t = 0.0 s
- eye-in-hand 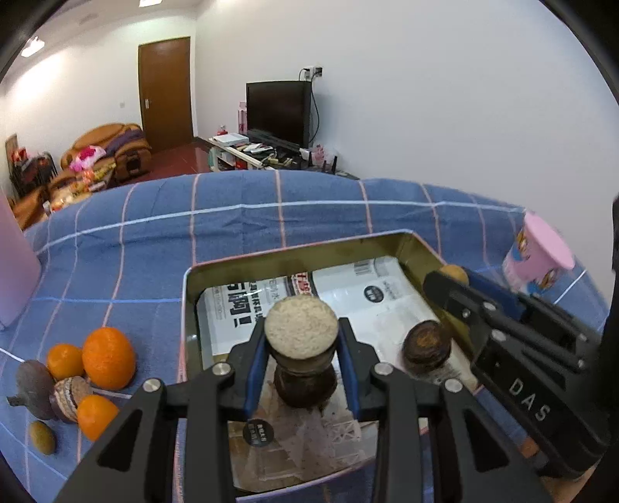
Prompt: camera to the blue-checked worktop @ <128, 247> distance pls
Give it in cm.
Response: 20.6 centimetres

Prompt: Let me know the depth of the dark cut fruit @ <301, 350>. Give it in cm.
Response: 9.2 centimetres

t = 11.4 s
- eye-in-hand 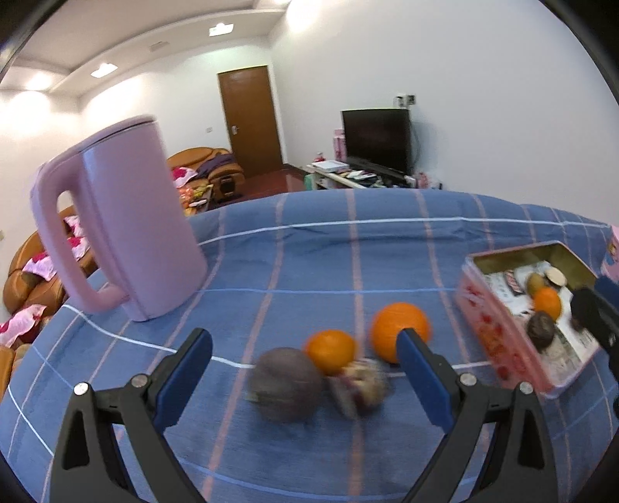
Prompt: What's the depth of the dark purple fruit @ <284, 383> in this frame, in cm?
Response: 11.8 centimetres

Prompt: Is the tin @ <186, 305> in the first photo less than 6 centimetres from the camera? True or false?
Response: false

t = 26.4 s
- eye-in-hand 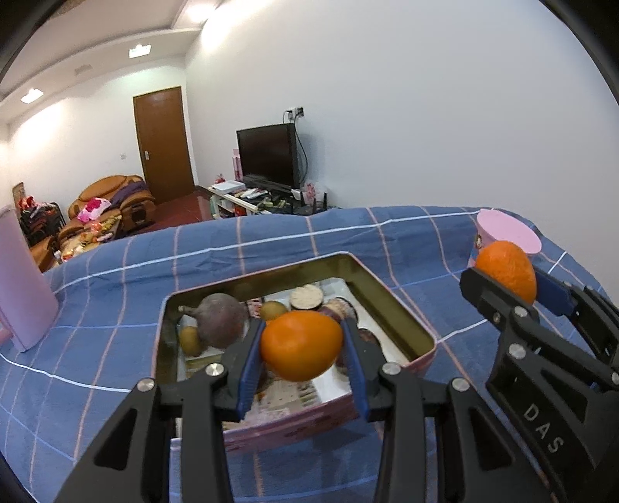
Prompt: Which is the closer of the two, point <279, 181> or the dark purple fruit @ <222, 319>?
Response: the dark purple fruit @ <222, 319>

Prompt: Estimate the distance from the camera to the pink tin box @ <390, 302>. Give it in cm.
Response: 19.6 centimetres

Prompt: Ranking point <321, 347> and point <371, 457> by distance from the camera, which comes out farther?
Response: point <371, 457>

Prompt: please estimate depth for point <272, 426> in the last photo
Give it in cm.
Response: 10.8 centimetres

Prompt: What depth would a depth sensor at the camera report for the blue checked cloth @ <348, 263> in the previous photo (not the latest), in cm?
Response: 26.1 centimetres

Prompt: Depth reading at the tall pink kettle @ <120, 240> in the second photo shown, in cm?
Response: 18.4 centimetres

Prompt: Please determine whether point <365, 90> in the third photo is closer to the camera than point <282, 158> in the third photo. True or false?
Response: true

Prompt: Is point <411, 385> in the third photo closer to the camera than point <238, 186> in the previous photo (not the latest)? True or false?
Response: true

